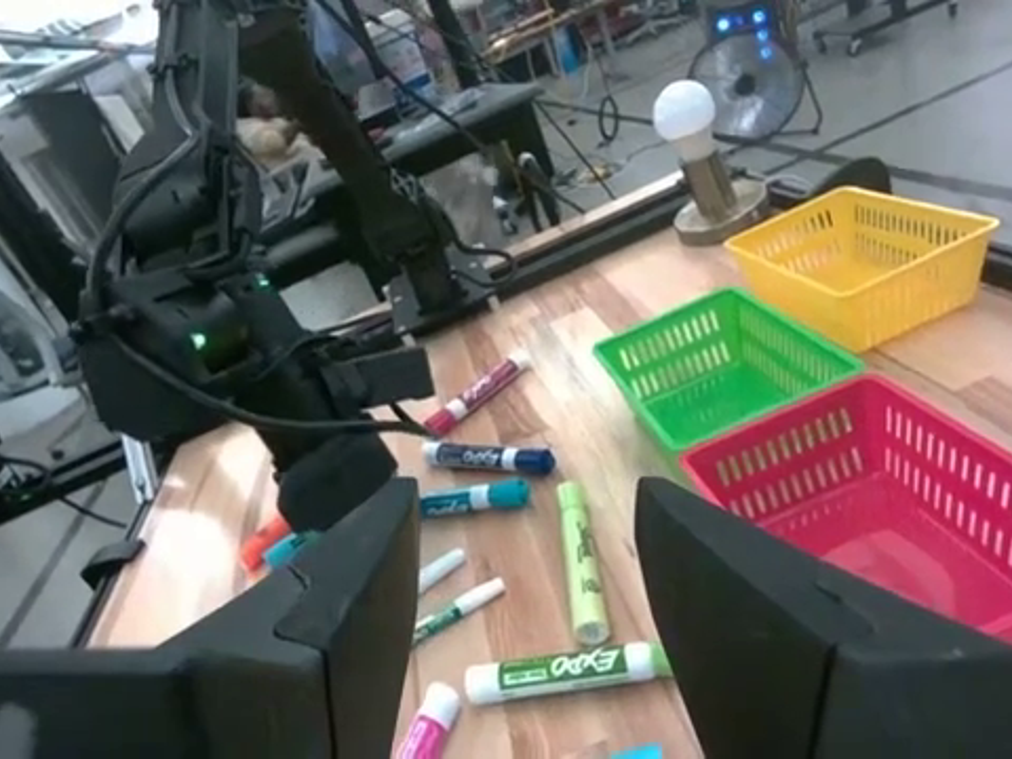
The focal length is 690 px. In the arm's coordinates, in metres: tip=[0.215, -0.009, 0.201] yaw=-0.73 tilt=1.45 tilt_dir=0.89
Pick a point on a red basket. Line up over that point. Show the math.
Red basket: at (882, 490)
Where the gripper would land: below the image
Gap right in the image ~ 0.147 m
Gap up in the image ~ 0.204 m
Image right, in the arm's axes = (cos(yaw), sin(yaw)) = (cos(-0.73), sin(-0.73)) = (0.745, -0.667)
Image up, in the arm's axes = (-sin(yaw), cos(yaw)) = (0.667, 0.745)
Move = gap right * image right + gap up * image up = 0.147 * (0.745, -0.667) + 0.204 * (0.667, 0.745) = (0.246, 0.054) m
Target = tip + move = (0.215, -0.009) + (0.246, 0.054) = (0.461, 0.045) m
Distance to move = sqrt(0.246**2 + 0.054**2) = 0.252 m
Lined up before the move (within 0.02 m)? 0.252 >= 0.02, so no
